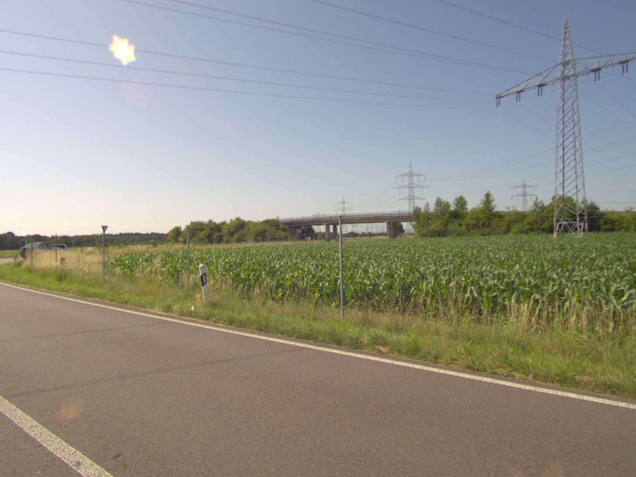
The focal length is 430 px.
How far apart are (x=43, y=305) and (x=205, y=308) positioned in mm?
5176

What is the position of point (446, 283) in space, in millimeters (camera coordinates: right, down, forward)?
(3291, 1134, 11491)

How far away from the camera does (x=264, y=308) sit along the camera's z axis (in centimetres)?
1096

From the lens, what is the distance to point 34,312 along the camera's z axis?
9.57 metres

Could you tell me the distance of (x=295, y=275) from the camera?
13.3 meters

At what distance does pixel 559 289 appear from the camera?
9696 millimetres

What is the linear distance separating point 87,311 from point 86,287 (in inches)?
203

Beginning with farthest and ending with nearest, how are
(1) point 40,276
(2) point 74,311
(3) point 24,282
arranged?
(1) point 40,276
(3) point 24,282
(2) point 74,311

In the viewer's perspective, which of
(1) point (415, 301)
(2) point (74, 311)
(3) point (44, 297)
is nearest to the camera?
(2) point (74, 311)

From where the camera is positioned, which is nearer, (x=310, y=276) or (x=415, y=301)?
(x=415, y=301)

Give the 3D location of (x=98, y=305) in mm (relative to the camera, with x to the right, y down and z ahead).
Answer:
(-5757, 1696, 10842)

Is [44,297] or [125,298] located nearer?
[125,298]

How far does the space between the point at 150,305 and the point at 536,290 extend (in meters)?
8.81

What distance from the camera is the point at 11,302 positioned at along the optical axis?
36.8 ft

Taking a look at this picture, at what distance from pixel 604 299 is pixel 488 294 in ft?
7.18

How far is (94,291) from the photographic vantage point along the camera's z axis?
1211cm

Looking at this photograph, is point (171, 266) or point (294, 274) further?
point (171, 266)

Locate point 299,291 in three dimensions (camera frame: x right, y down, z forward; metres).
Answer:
(-0.56, 1.52, 12.74)

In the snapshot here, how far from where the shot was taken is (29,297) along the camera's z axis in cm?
1237

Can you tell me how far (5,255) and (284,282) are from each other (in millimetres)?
41346

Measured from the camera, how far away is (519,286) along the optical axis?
33.1ft

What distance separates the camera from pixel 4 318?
8.78 metres

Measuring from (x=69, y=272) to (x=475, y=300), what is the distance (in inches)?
573
